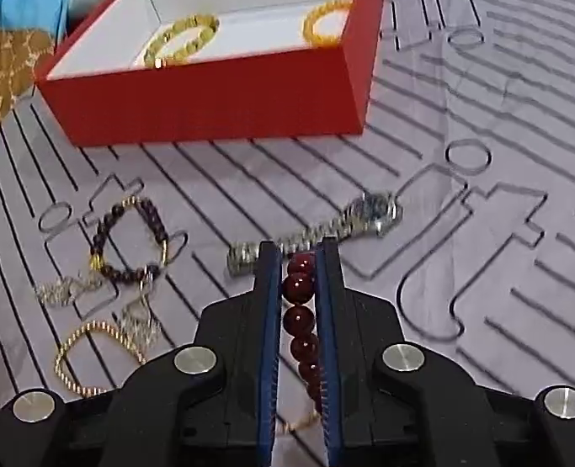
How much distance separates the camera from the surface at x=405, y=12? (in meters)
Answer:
Approximately 0.384 m.
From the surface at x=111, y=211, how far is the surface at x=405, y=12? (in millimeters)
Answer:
272 mm
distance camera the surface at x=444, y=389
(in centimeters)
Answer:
Looks like 6.8 cm.
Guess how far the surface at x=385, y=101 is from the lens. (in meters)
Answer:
That's 0.322 m.
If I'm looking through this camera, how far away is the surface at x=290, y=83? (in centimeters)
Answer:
It's roughly 28.7 cm from the lens.
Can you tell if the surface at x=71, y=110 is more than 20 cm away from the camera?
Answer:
Yes
